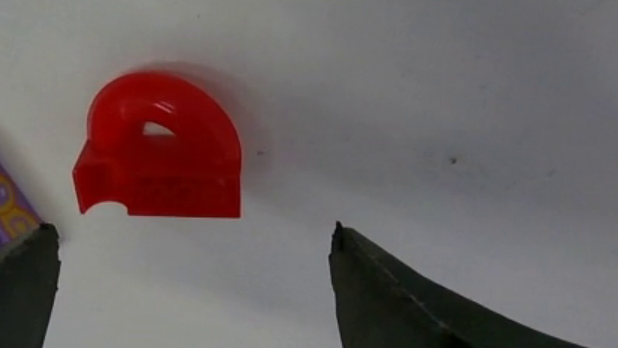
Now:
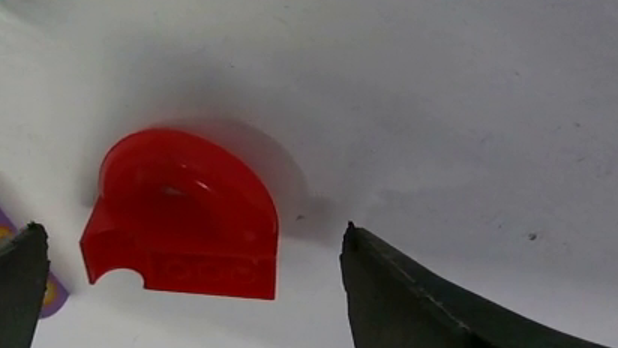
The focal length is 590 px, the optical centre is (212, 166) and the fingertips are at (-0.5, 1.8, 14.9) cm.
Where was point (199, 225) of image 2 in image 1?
[175, 152]
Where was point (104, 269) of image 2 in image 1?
[92, 201]
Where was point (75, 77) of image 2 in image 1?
[67, 29]
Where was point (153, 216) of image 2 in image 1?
[136, 147]
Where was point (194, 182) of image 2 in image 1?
[170, 114]
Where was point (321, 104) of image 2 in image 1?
[273, 46]
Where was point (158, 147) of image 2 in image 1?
[139, 86]
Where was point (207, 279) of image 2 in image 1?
[182, 202]
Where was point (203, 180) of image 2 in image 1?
[177, 113]
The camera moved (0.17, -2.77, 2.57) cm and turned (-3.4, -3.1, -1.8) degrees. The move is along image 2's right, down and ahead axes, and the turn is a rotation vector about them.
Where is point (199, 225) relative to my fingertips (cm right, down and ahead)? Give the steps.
Same point in image 1: (175, 152)
Lens distortion: small
With the camera's turn undone = (175, 152) rotated by (3.4, 3.1, 1.8) degrees = (208, 116)
Shift in y = 116 − 225 = -109 px
Pixels from centre = 116 − 166 = -50 px
Depth = (focal length × move down − pixels from centre × move ahead) ÷ shift = (590 × (-2.77) − (-50) × 2.57) ÷ (-109) = (-1634.3 − (-128.5)) ÷ (-109) = -1505.8 ÷ (-109) = 13.8 cm
Right of the camera = (x − centre x) × depth ÷ focal length = (199 − 212) × 13.8 ÷ 590 = -0.3 cm
Down from the camera = (y − centre y) × depth ÷ focal length = (225 − 166) × 13.8 ÷ 590 = 1.4 cm
From the fingertips = (right, down, depth) − fingertips = (-0.3, 1.4, 13.8) − (-0.5, 1.8, 14.9) = (0.2, -0.4, -1.1) cm
Would closing now pinch that exact spot? maybe
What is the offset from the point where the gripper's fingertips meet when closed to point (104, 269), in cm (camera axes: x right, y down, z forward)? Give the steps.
Same point in image 1: (92, 201)
Lens distortion: small
With the camera's turn undone = (92, 201) rotated by (3.4, 3.1, 1.8) degrees = (125, 163)
Shift in y = 163 − 269 = -106 px
Pixels from centre = 163 − 166 = -3 px
Depth = (focal length × move down − pixels from centre × move ahead) ÷ shift = (590 × (-2.77) − (-3) × 2.57) ÷ (-106) = (-1634.3 − (-7.71)) ÷ (-106) = -1626.59 ÷ (-106) = 15.3 cm
Right of the camera = (x − centre x) × depth ÷ focal length = (104 − 212) × 15.3 ÷ 590 = -2.8 cm
Down from the camera = (y − centre y) × depth ÷ focal length = (269 − 166) × 15.3 ÷ 590 = 2.7 cm
From the fingertips = (right, down, depth) − fingertips = (-2.8, 2.7, 15.3) − (-0.5, 1.8, 14.9) = (-2.3, 0.9, 0.4) cm
Would closing now pinch that exact spot? maybe
